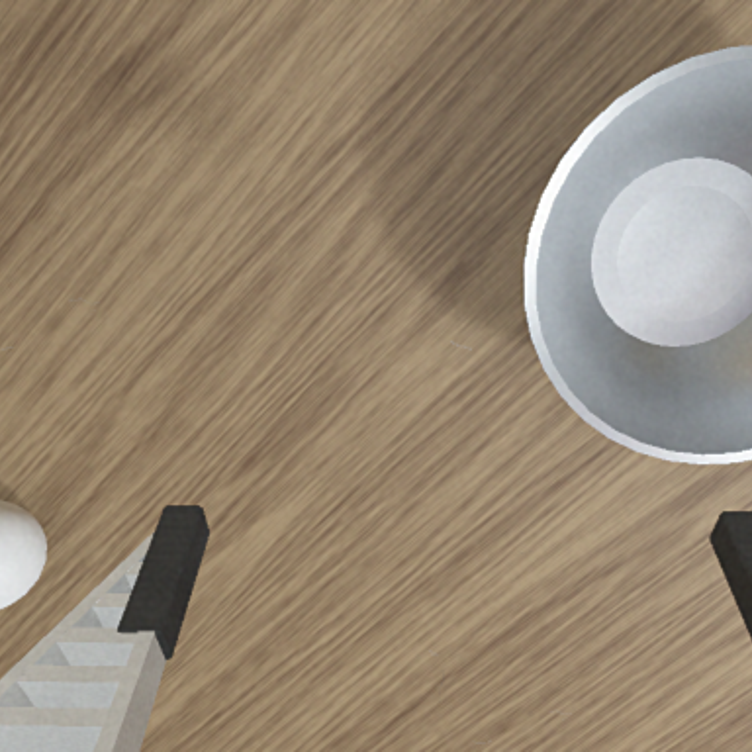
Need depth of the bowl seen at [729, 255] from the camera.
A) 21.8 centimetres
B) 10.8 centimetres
A)
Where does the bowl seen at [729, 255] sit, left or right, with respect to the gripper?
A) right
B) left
A)
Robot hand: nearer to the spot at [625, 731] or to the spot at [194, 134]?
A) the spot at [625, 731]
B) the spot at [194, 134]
B)
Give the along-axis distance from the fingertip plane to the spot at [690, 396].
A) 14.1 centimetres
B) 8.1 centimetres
B)
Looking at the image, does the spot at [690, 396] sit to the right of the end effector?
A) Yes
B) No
A)
